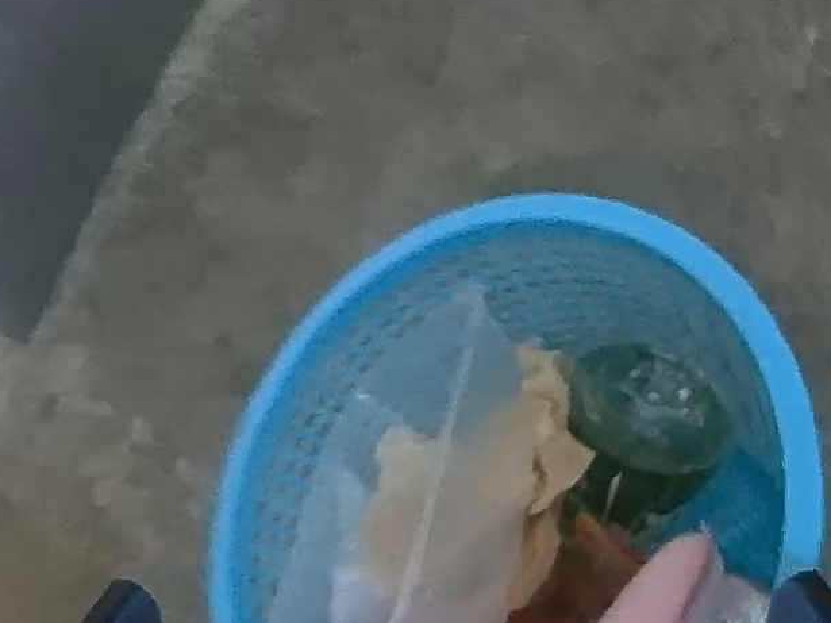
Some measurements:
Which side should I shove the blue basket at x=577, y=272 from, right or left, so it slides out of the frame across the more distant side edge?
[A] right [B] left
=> [A]
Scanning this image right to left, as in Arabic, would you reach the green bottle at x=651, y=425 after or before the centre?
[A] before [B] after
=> [A]
